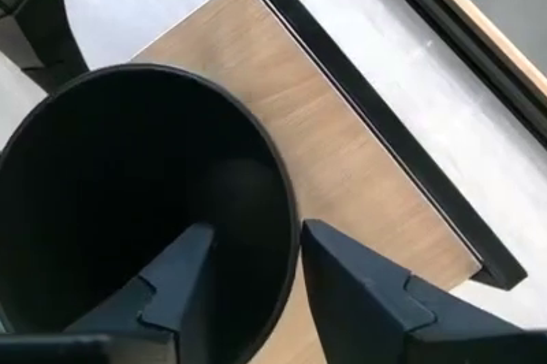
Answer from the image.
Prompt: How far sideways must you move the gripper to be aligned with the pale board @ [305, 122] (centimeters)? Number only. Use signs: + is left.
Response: -3.0

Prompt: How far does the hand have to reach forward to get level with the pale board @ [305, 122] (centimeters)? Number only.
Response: 12.8

